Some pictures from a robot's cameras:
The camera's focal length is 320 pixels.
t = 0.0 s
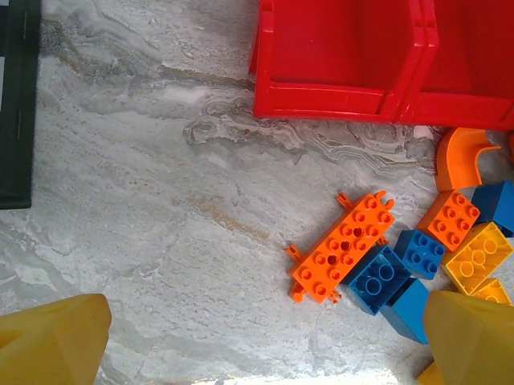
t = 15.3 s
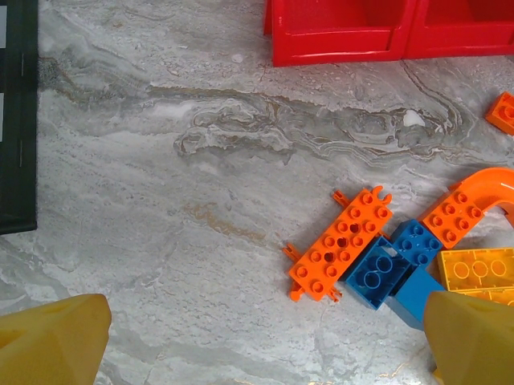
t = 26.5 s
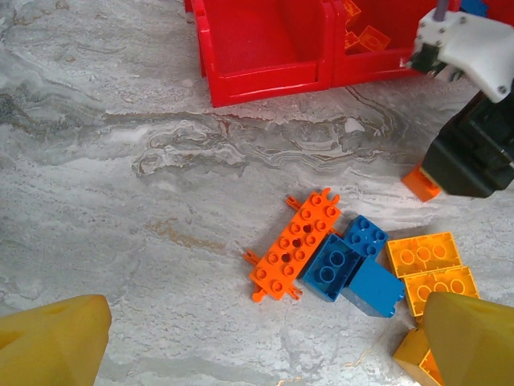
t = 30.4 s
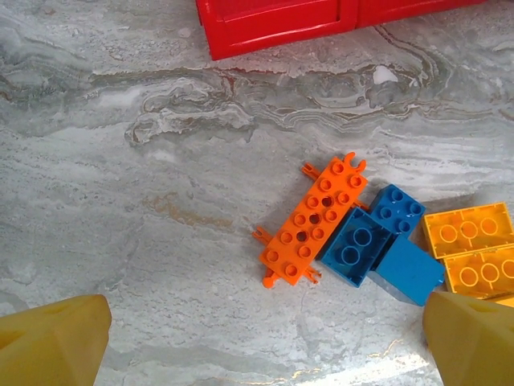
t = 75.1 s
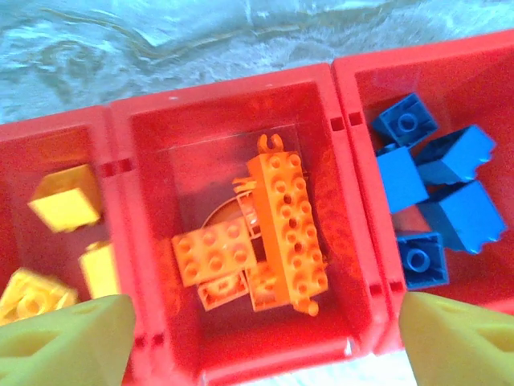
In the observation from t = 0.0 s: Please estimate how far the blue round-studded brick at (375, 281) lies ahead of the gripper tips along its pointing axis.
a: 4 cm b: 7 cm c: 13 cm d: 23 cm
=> c
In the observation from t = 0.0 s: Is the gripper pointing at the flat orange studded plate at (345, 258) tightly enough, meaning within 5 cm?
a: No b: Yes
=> a
